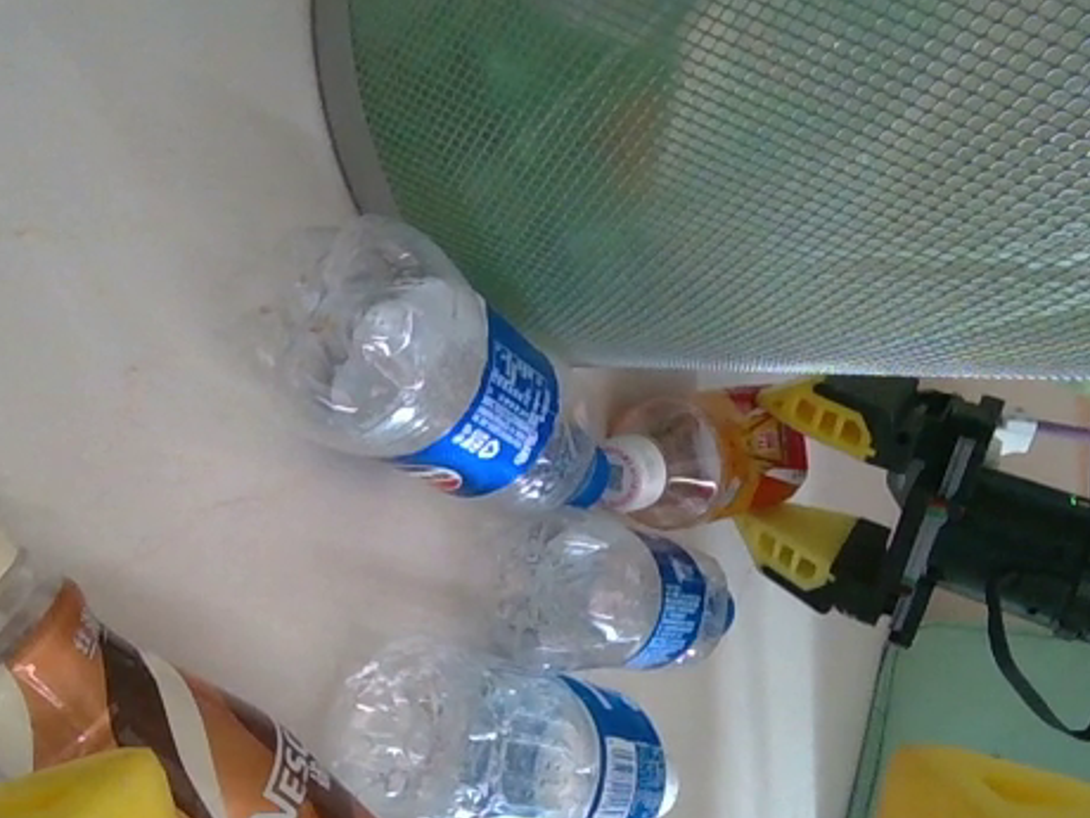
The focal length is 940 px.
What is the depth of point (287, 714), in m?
0.28
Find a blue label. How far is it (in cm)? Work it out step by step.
Location: (498, 437)
Edge pixels: (447, 488), (536, 348)
Size in pixels = sqrt((536 - 447)**2 + (488 - 348)**2) = 166 px
Physical size ~ 5.0 cm
Depth = focal length * physical size / size in pixels = 940 * 5.0 / 166 = 28.3 cm
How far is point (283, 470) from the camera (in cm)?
27.9
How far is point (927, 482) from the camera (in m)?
0.38
